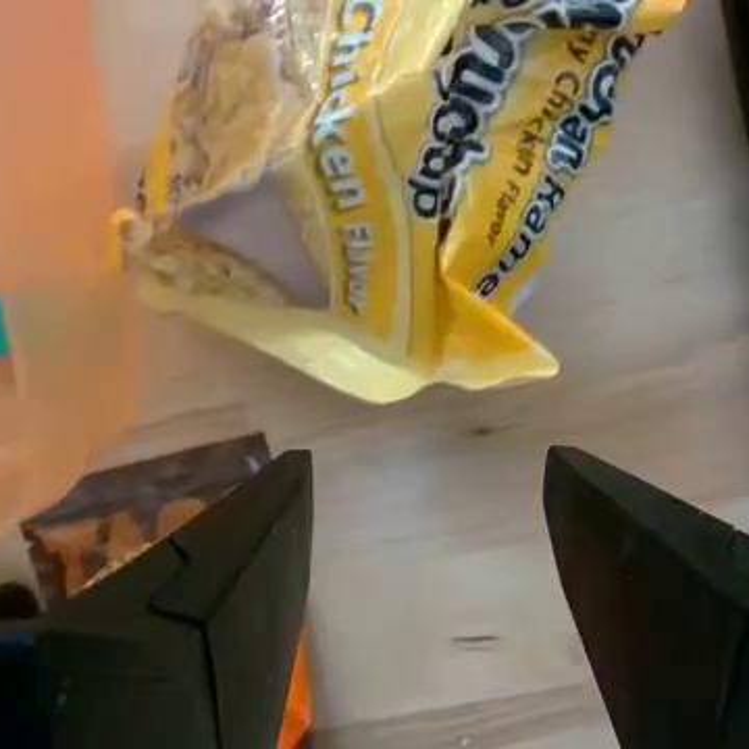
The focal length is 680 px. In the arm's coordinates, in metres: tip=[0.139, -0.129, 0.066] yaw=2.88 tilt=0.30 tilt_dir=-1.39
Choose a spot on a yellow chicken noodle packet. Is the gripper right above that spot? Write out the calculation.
Yellow chicken noodle packet: at (385, 127)
Spot straight below the gripper: (457, 410)
Offset right in the image ~ -0.013 m
Offset up in the image ~ 0.063 m
Image right, in the arm's axes = (cos(yaw), sin(yaw)) = (cos(2.88), sin(2.88)) = (-0.966, 0.259)
Image up, in the arm's axes = (-sin(yaw), cos(yaw)) = (-0.259, -0.966)
Move = offset right * image right + offset up * image up = -0.013 * (-0.966, 0.259) + 0.063 * (-0.259, -0.966) = (-0.004, -0.064) m
Target = tip + move = (0.139, -0.129) + (-0.004, -0.064) = (0.135, -0.193) m
Length of the move = sqrt((-0.004)**2 + (-0.064)**2) = 0.064 m
Lined up (within 0.02 m)? 0.064 >= 0.02, so no
